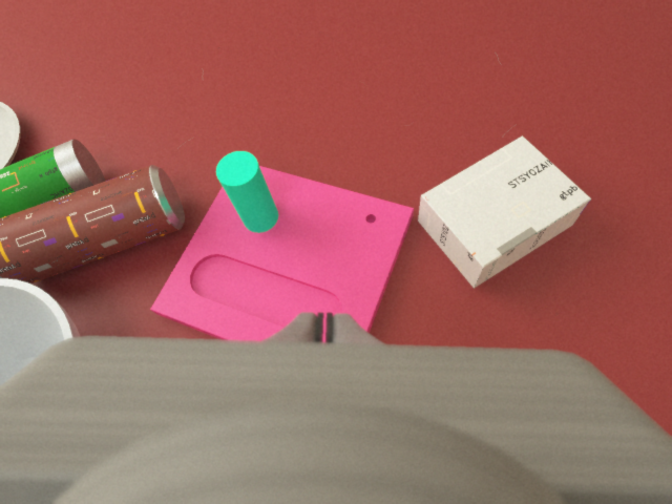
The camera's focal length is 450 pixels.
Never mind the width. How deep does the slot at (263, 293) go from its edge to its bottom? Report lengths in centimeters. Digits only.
0.5
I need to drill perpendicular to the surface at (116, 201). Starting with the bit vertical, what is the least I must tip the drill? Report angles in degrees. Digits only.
19
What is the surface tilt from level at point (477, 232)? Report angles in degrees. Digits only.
0
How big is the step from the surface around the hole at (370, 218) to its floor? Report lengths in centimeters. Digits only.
0.7
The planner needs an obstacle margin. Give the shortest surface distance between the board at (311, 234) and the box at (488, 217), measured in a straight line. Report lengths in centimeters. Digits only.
0.5
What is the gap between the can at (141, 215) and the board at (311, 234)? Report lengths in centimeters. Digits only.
1.2
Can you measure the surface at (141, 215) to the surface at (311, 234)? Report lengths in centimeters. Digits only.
12.4
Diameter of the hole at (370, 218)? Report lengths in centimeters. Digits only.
0.8
